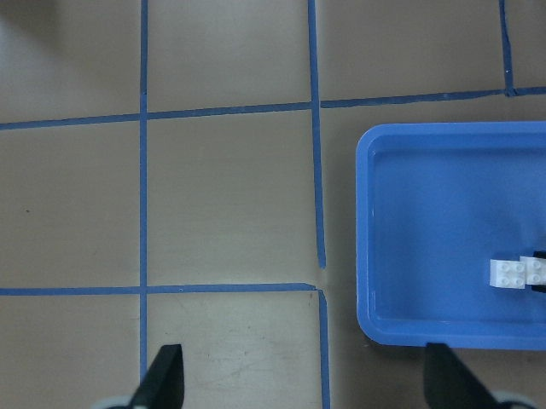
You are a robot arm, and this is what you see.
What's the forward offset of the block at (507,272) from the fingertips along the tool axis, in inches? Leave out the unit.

12

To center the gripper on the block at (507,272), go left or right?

right

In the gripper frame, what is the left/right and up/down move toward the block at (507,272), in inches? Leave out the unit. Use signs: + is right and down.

[10, 2]

